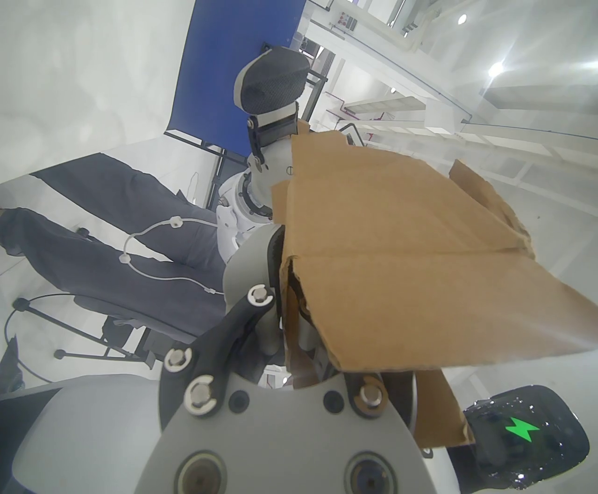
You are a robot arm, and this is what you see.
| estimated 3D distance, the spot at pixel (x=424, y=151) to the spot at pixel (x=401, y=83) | 2.83 m |
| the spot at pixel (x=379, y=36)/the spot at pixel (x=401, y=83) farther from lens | the spot at pixel (x=401, y=83) |
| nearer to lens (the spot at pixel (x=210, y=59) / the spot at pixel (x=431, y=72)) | the spot at pixel (x=210, y=59) |
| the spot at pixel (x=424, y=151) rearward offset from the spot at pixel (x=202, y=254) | 7.42 m |
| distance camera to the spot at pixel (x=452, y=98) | 6.28 m |
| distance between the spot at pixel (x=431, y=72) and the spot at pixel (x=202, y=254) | 8.34 m |
